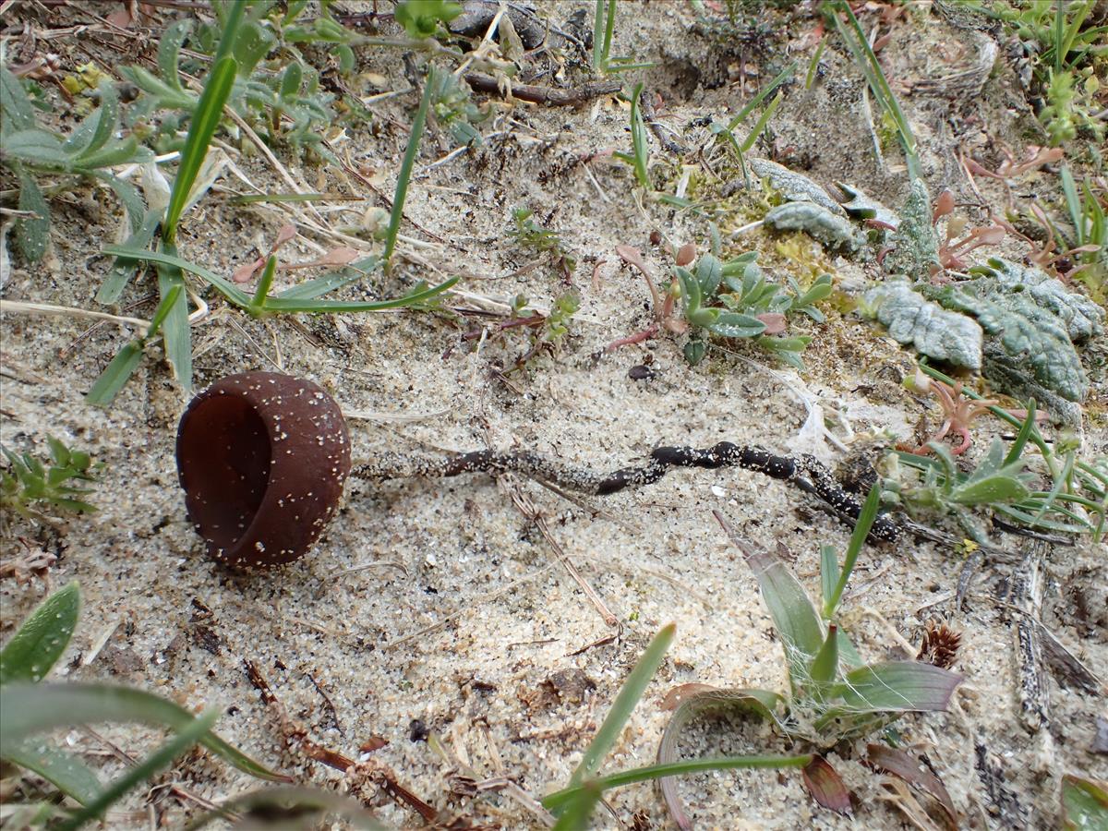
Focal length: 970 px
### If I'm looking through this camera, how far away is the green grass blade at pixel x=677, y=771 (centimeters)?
9.0 cm.

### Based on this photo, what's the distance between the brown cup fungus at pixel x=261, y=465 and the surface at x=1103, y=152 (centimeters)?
17.5 cm.

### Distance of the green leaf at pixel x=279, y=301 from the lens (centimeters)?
12.3 cm.

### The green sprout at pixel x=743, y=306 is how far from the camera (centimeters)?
14.9 cm.

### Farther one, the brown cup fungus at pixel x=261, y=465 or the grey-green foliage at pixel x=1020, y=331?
The grey-green foliage.

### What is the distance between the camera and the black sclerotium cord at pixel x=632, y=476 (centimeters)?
13.2 cm.

